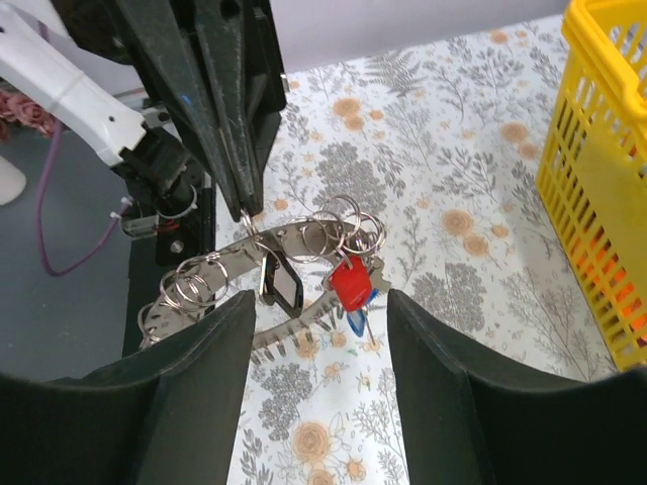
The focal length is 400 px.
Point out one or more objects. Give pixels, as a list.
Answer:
- blue key [356, 321]
- black key [283, 286]
- red key [353, 283]

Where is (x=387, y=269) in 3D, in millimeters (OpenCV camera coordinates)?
(82, 29, 513)

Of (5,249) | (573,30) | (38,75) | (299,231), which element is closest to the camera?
(299,231)

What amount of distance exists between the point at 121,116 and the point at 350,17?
464 mm

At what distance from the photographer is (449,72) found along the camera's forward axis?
670mm

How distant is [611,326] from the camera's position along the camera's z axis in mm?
411

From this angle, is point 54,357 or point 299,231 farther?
point 54,357

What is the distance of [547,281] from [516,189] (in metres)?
0.14

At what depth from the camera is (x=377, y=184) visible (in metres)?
0.58

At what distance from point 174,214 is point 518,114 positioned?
0.54 m

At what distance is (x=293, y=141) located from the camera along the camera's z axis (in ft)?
2.12

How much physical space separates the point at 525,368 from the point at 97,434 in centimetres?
7.5

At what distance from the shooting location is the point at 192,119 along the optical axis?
0.16 metres

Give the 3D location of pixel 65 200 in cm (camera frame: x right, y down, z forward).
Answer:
(-43.9, -7.9, 66.7)

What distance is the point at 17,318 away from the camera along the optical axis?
0.57 metres

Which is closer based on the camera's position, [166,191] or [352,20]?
[166,191]

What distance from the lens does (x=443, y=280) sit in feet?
1.62

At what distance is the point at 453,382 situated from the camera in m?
0.07
